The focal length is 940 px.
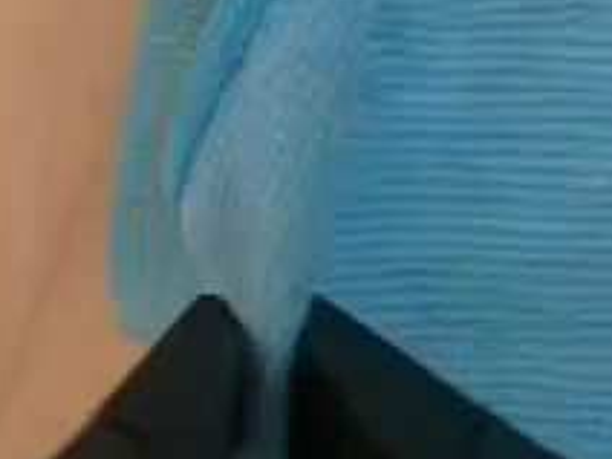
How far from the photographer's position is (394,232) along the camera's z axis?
0.434 ft

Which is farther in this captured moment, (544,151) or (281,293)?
(544,151)

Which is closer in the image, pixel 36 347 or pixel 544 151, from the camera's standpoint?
pixel 544 151

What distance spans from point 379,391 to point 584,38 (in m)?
0.07

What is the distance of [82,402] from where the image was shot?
15.9 cm

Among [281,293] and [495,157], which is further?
[495,157]

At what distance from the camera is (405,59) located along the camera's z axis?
0.427 ft

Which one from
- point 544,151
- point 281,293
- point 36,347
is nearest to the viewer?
point 281,293

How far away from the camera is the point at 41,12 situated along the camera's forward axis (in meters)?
0.15

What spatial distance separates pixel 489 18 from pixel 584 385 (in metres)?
0.05

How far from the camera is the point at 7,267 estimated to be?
6.36 inches

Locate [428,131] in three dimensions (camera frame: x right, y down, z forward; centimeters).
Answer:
(1.6, -1.3, 13.0)

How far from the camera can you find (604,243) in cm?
12.7

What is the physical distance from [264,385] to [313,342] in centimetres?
1.2

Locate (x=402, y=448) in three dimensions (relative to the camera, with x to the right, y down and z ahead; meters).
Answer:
(0.007, 0.016, 0.070)

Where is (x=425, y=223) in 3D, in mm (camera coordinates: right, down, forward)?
(16, -1, 131)

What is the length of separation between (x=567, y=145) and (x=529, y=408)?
35 mm

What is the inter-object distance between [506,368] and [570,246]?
1.8 cm

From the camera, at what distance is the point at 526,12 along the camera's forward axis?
12.7 cm

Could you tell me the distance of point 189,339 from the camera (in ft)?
0.30

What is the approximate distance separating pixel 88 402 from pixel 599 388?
81mm

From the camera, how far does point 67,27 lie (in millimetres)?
154

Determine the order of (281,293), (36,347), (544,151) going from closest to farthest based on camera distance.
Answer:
(281,293) < (544,151) < (36,347)
